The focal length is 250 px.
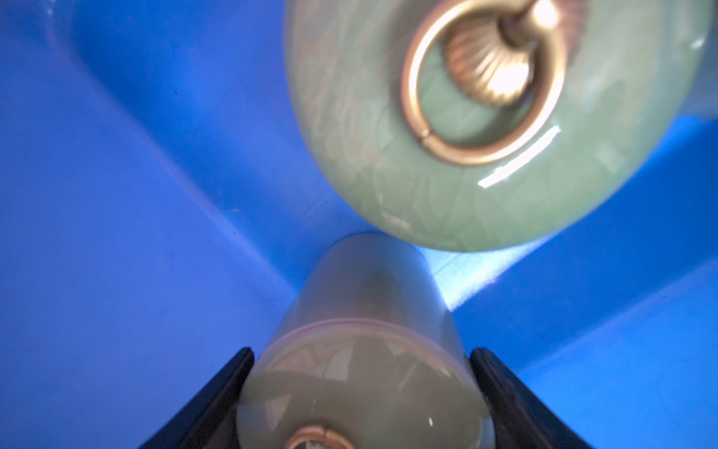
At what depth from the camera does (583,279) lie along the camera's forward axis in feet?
0.473

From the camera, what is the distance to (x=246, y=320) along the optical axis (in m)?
0.176

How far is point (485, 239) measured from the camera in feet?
0.186

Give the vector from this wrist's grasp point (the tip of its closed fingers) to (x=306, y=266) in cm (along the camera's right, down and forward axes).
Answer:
(-3.5, -2.3, 6.4)

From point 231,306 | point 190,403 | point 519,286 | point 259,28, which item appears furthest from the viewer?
point 231,306

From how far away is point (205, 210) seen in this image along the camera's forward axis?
15.6cm

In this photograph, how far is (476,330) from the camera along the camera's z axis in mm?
160

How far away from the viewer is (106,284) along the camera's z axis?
0.180 m

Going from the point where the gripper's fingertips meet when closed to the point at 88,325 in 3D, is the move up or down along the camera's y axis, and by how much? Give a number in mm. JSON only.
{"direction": "down", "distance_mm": 25}

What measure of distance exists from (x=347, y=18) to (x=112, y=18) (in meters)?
0.173

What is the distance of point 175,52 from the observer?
0.446ft

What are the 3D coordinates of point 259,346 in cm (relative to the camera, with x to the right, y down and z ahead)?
(-7.3, 8.5, 18.0)

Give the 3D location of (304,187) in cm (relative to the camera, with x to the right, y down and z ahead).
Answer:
(-3.3, -1.8, 14.8)

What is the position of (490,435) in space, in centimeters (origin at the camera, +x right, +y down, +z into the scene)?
(3.5, 5.4, 6.7)

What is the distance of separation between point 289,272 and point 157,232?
0.298ft

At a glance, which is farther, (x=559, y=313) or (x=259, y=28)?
(x=559, y=313)

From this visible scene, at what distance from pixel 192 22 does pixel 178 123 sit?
0.163 ft

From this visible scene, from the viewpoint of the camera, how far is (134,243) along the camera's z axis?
0.169 metres

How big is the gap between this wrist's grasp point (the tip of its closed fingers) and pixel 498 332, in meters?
0.109

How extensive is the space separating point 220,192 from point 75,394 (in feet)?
0.751

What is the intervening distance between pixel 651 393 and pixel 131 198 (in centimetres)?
34.5

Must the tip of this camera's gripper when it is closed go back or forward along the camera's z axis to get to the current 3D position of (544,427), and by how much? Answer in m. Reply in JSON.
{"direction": "back", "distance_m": 0.038}

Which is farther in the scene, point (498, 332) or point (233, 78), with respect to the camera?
point (498, 332)

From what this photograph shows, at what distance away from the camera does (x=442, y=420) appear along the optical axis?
5.8 centimetres

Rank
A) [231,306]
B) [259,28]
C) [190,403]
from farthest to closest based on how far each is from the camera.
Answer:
1. [231,306]
2. [259,28]
3. [190,403]

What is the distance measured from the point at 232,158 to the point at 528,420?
16.4cm

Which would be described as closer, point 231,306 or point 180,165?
point 180,165
